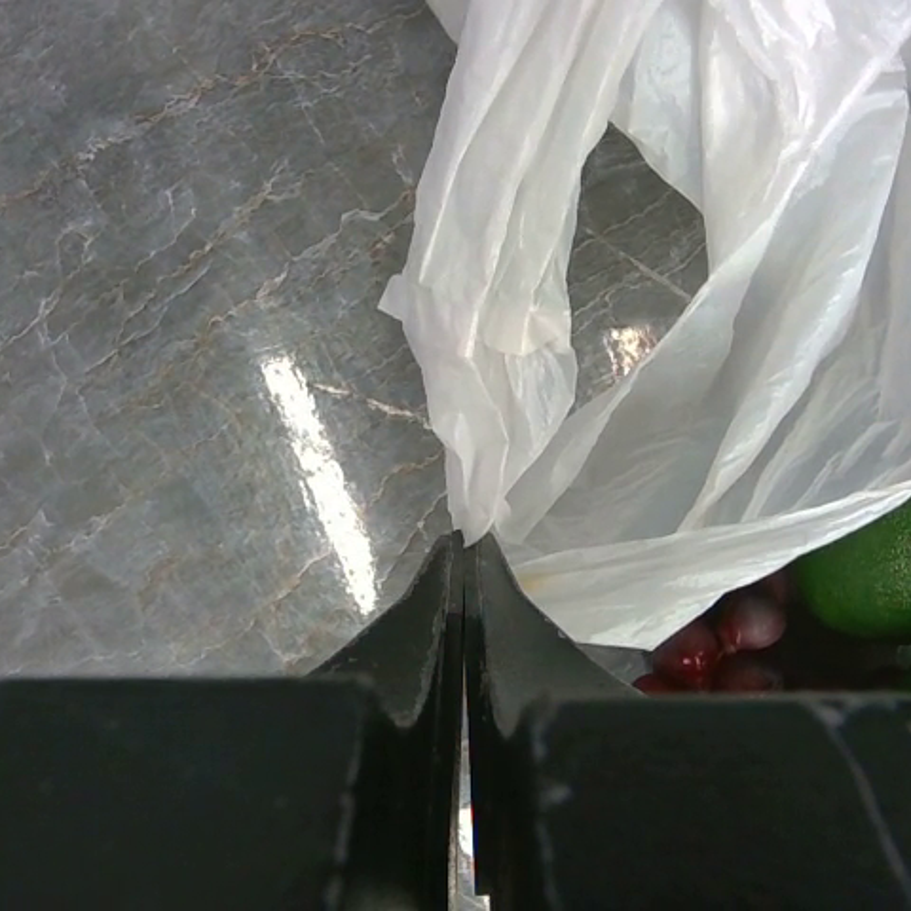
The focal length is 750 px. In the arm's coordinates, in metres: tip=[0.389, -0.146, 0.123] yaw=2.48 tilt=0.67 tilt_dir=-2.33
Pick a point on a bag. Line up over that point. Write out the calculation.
Bag: pixel (870, 152)
Where the gripper would land: (444, 444)
Gap right in the image: about 0.094 m
Gap up in the image: about 0.082 m
Image right, in the arm's axes = (cos(yaw), sin(yaw)) = (cos(2.48), sin(2.48)) = (-0.789, 0.614)
Image up, in the arm's axes = (-sin(yaw), cos(yaw)) = (-0.614, -0.789)
Move = gap right * image right + gap up * image up = 0.094 * (-0.789, 0.614) + 0.082 * (-0.614, -0.789) = (-0.125, -0.007) m
Goal = tip + move = (0.389, -0.146) + (-0.125, -0.007) = (0.264, -0.153) m
Distance to move = sqrt((-0.125)^2 + (-0.007)^2) = 0.125 m
Lined up to begin with (within 0.02 m)? 0.125 >= 0.02, so no
